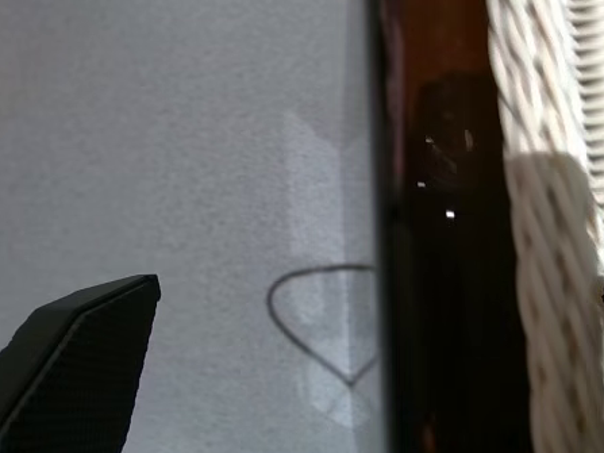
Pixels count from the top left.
Verify: the surface at (65, 396) has smaller depth from the camera than the surface at (349, 188). (yes/no)
=> yes
dist the surface at (195, 394) to the surface at (349, 188)? Answer in centimeters.
=> 26.0
Depth of the surface at (53, 237) from the viewer? Answer in centimeters.
=> 59.6
The surface at (95, 161) is how far from the camera? Answer in centimeters.
=> 60.0
At what distance from the camera does the surface at (195, 394) appear? Answer in centimeters.
=> 53.3
What's the z-distance of the surface at (183, 118) from the camera? Answer in centimeters.
=> 58.4
What is the Euclidean distance between the surface at (131, 99) and the surface at (65, 396)? Answer in centimeters.
=> 57.4
